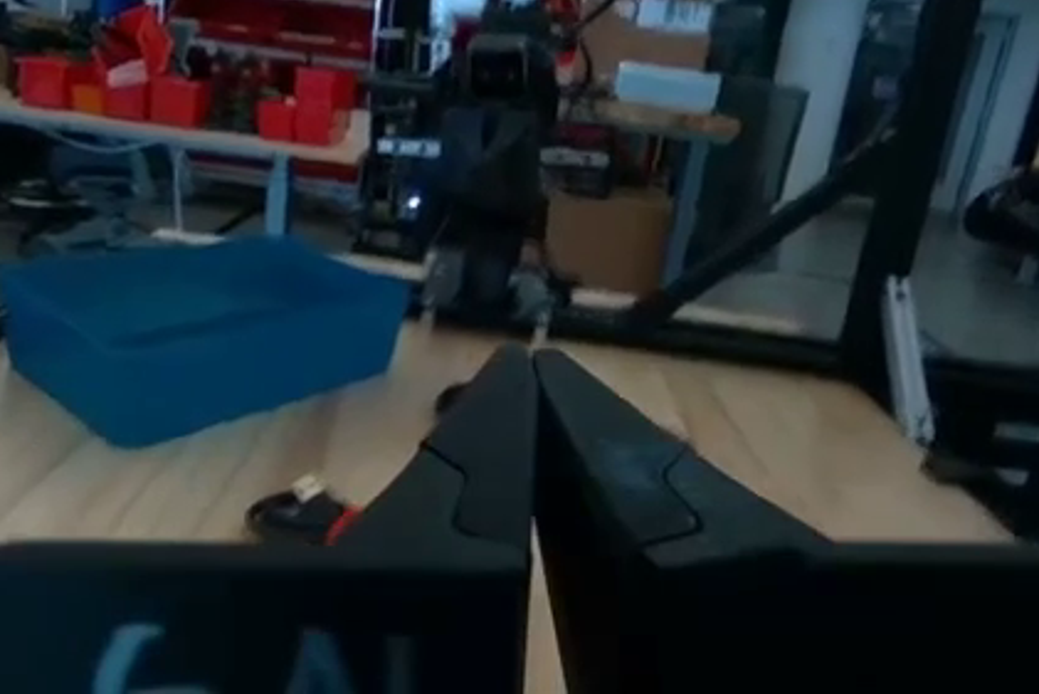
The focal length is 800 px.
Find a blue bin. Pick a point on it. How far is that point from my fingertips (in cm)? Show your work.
Where the fingertips would meet: pixel (541, 398), depth ≈ 11.0 cm
Blue bin: pixel (206, 351), depth ≈ 49.8 cm
Forward = object depth - fingertip depth = 49.8 - 11.0 = 38.8 cm
Right of the fingertips ≈ -17.3 cm
Down from the fingertips ≈ 3.9 cm
Straight-line distance = √(forward² + right² + down²) = √(38.8² + (-17.3)² + 3.9²) = 42.7 cm
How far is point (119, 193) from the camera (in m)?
3.58
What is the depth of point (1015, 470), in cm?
78.4
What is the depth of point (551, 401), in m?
0.09
